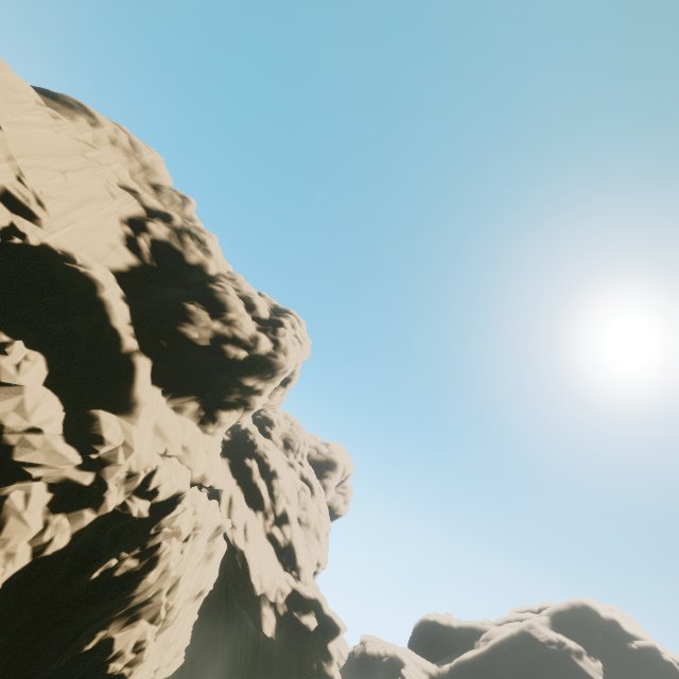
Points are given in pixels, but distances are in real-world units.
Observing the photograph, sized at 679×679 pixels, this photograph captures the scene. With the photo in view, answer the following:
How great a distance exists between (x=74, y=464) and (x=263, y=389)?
15.6 m

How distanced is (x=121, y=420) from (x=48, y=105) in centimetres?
2799

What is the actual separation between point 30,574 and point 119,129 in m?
36.3

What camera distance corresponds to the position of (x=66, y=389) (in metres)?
19.4

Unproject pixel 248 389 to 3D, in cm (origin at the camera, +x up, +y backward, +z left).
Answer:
(-447, -3012, 805)

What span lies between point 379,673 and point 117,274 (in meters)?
92.8

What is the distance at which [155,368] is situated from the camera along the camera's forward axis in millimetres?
23812

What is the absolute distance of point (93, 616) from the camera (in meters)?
16.5

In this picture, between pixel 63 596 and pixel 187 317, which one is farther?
pixel 187 317

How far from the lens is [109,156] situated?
29.8 metres

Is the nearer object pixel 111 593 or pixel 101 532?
pixel 111 593

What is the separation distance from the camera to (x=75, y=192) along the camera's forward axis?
23922 mm

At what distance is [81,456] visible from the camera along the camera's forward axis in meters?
17.3

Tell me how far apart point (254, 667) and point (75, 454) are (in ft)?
102

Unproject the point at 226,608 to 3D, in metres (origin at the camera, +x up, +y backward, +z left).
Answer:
(-26.54, -33.50, 11.15)

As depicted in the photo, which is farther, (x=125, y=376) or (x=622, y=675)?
(x=622, y=675)

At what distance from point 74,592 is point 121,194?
91.9 feet

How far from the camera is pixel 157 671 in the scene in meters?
24.8

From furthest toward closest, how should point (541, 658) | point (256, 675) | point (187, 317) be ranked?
point (541, 658), point (256, 675), point (187, 317)

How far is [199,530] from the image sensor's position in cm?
2070

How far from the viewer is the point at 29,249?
19.8 metres

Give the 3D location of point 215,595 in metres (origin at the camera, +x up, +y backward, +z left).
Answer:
(-24.79, -32.84, 11.96)

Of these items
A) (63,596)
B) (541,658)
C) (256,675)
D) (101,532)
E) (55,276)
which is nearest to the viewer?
(63,596)
